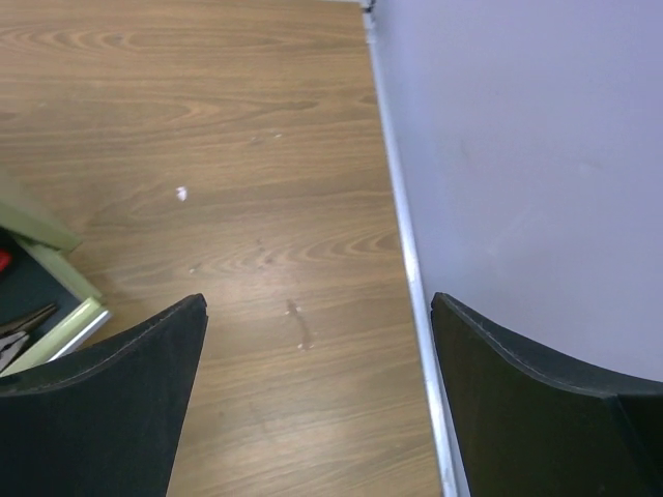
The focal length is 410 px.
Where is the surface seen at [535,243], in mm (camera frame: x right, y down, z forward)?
(161, -5, 324)

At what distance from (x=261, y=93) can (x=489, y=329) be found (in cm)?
39.8

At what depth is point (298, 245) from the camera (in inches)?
16.57

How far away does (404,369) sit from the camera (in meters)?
0.433

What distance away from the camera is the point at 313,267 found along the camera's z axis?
1.384 ft

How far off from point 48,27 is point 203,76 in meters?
0.146

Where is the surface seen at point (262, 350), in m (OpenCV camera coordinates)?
(-0.070, 0.097, 0.396)

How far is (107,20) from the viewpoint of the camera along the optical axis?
1.314 feet

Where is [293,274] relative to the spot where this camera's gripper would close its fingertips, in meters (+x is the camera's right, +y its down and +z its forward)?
(-0.035, 0.005, 0.266)

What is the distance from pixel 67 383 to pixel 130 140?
0.373 metres

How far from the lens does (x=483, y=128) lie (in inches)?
14.41

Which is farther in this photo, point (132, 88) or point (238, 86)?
point (238, 86)

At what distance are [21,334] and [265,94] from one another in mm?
313

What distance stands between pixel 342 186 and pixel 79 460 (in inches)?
15.30

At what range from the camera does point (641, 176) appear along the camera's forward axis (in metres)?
0.240

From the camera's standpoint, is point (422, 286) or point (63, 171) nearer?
point (63, 171)

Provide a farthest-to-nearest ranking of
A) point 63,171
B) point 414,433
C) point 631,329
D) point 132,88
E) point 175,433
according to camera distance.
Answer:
point 414,433 > point 132,88 > point 63,171 > point 631,329 > point 175,433

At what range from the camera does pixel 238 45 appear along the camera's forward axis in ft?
1.428

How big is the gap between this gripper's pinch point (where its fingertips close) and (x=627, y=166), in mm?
222

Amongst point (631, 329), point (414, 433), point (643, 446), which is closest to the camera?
point (643, 446)

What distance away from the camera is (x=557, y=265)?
305 millimetres

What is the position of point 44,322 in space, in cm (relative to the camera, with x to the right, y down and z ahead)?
(-24.1, 6.0, 33.3)

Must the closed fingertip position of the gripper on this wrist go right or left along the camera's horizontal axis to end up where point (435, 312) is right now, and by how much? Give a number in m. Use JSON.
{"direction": "right", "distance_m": 0.042}

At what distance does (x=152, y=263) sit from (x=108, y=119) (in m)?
0.146

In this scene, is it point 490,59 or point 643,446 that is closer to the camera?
point 643,446

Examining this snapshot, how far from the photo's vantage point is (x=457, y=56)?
388 mm

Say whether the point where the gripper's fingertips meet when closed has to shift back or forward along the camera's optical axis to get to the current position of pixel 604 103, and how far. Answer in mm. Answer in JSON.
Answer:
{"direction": "forward", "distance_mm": 106}
